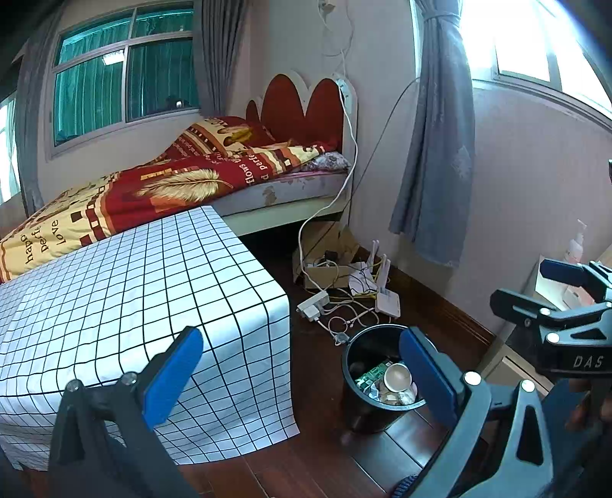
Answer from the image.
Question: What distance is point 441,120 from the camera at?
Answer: 514 millimetres

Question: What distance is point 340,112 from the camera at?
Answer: 955 millimetres

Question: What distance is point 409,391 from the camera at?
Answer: 467 millimetres

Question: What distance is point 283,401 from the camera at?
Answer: 474 millimetres

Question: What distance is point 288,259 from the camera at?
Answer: 1253 millimetres

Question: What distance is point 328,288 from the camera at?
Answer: 1014 millimetres

